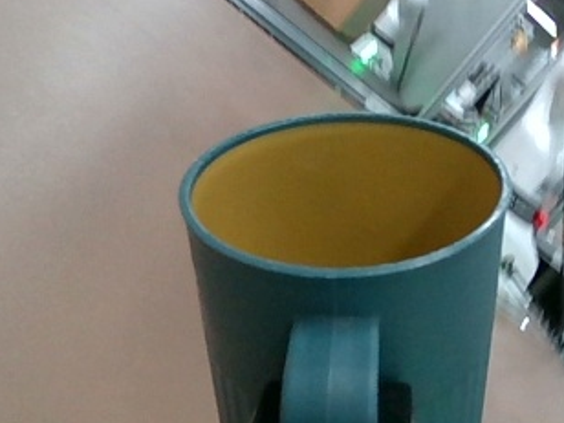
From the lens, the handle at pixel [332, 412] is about 12 centimeters away.
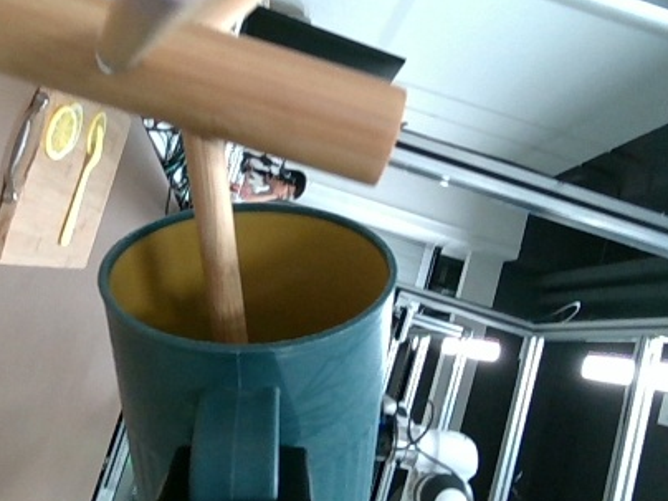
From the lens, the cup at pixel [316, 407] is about 15 centimeters away.
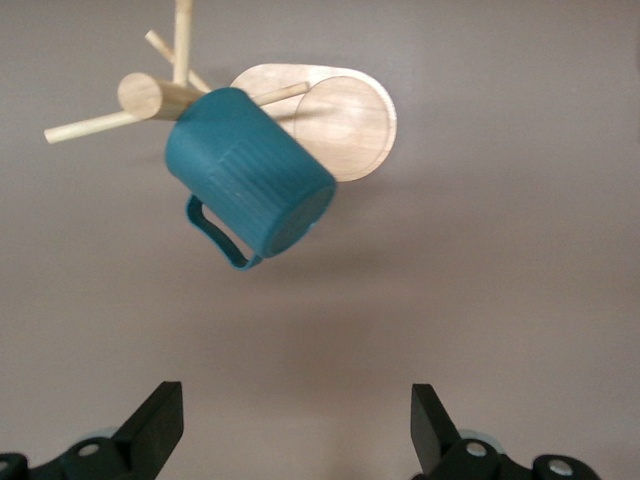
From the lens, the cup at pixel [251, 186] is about 24 centimeters away.
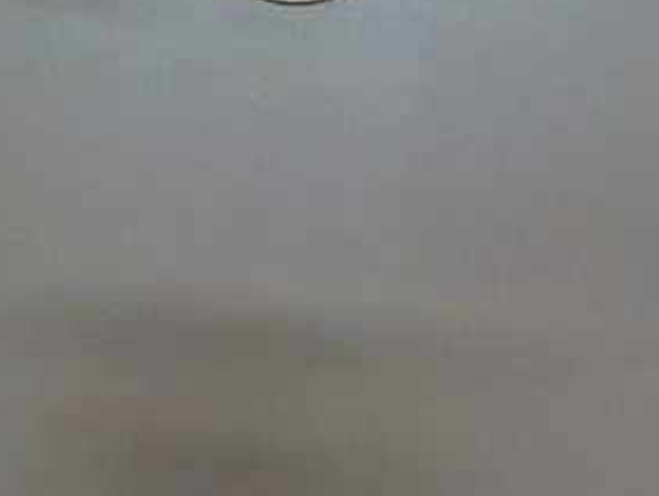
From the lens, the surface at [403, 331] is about 62 centimeters away.
